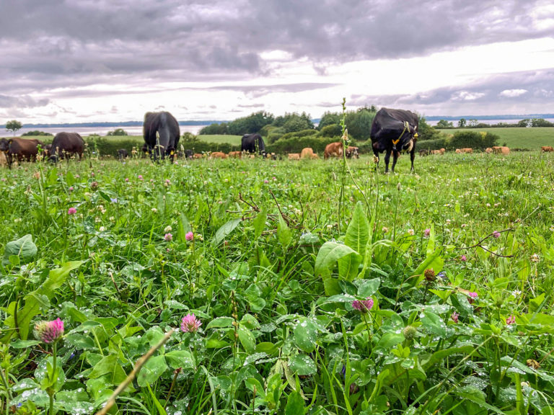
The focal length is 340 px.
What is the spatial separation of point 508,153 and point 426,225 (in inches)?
757

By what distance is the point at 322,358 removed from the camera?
1.62m

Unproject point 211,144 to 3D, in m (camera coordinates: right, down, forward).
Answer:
(-9.51, -9.19, 48.84)

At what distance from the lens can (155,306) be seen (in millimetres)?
2002

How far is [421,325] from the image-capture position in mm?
1512

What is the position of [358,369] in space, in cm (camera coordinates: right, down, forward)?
(34, 68, 140)

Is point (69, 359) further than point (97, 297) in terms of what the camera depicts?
No

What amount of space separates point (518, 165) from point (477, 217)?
7.03 metres

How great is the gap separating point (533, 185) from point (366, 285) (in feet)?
19.9

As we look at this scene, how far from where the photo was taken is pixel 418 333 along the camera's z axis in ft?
4.73

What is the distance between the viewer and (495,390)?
4.51 ft

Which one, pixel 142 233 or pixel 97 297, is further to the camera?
pixel 142 233

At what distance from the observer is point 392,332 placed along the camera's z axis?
1413mm

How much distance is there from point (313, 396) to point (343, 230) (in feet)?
4.96

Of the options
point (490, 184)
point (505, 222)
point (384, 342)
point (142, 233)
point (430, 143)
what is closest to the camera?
point (384, 342)

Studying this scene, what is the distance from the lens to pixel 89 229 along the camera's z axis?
2.28m

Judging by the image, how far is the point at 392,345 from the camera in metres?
1.38

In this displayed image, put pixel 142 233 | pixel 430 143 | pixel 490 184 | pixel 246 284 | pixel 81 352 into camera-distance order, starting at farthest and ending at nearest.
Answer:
pixel 430 143 → pixel 490 184 → pixel 142 233 → pixel 246 284 → pixel 81 352

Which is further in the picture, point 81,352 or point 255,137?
point 255,137

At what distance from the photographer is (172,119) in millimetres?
15742

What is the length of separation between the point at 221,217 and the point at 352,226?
159 centimetres

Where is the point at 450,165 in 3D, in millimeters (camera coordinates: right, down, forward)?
(6345, -1543, 12266)

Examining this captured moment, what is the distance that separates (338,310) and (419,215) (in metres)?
2.99
